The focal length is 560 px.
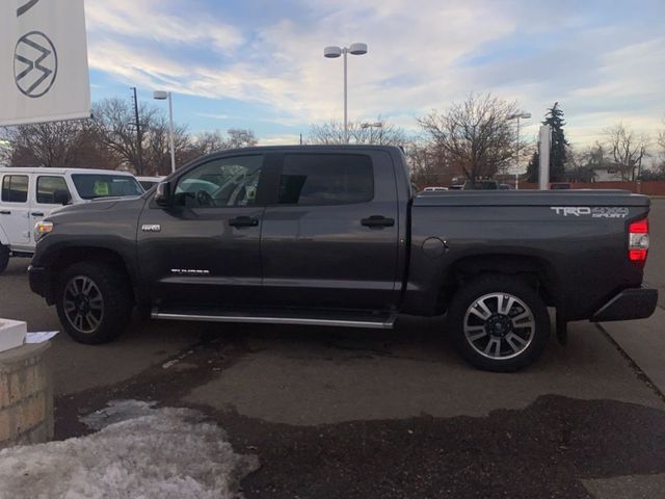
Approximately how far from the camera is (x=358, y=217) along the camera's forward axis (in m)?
4.91

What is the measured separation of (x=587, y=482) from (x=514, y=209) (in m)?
2.21

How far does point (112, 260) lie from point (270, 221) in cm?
173

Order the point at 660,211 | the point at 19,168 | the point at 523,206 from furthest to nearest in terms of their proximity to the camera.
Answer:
the point at 660,211 → the point at 19,168 → the point at 523,206

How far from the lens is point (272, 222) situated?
16.6ft

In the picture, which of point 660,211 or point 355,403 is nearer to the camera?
point 355,403

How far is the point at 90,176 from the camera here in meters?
10.0

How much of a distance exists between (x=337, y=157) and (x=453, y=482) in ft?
9.98

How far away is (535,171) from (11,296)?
62186mm

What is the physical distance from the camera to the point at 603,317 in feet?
15.1

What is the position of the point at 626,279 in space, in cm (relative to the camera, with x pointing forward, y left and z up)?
(450, -235, -24)

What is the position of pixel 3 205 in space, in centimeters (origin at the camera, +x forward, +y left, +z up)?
(1018, 596, 80)

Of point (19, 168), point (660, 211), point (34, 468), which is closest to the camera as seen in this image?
point (34, 468)

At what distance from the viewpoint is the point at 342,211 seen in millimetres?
4965

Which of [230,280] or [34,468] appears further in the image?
[230,280]

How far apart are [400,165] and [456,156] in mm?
30564

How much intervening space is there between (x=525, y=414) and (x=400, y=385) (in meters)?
0.99

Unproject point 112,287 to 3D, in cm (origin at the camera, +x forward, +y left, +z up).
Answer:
(542, 212, -37)

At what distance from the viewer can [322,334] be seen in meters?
6.00

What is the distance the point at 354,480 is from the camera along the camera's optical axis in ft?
10.2

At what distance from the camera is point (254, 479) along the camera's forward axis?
3.09 m

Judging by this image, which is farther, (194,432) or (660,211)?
(660,211)

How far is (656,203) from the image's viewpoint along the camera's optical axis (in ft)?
156
